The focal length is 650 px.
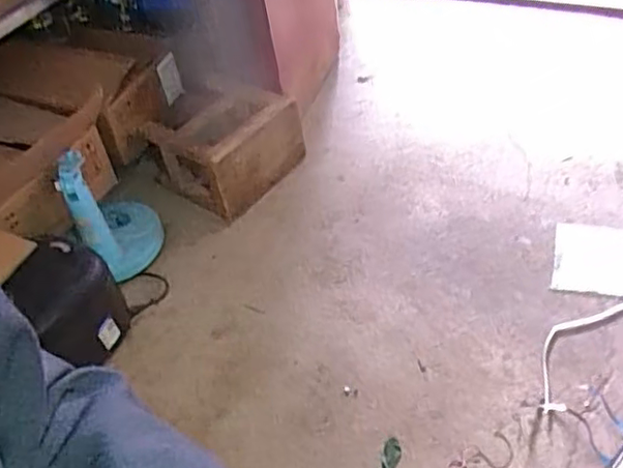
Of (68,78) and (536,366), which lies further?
(68,78)

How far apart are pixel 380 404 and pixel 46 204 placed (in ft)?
2.413

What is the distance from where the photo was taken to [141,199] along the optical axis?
4.974ft

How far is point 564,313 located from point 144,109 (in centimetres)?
100.0

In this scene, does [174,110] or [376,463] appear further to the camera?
[174,110]

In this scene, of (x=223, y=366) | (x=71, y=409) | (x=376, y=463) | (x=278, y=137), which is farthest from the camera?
(x=278, y=137)

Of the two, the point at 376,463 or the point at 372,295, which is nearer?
the point at 376,463

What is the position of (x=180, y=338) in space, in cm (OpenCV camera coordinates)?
(-25.7, 20.4, 128.0)

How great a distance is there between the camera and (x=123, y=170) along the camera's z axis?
4.895 feet

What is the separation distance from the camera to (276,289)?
4.393ft

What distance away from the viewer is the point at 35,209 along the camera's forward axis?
1271 mm

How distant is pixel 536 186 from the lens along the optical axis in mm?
1496

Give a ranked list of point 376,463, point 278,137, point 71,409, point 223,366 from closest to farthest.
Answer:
1. point 71,409
2. point 376,463
3. point 223,366
4. point 278,137

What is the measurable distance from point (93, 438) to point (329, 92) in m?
1.630

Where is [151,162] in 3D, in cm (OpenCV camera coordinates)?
(-35.9, -16.1, 146.2)

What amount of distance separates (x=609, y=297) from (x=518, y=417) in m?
0.336

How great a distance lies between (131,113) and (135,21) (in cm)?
31.2

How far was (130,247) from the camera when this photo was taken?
137.0cm

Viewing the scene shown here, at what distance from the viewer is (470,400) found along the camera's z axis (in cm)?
112.1

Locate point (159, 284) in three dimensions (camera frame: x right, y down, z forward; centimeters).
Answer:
(-31.6, 10.5, 135.9)

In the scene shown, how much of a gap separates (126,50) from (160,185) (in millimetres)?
310

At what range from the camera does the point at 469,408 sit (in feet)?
3.637

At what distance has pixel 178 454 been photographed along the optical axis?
1.107 feet
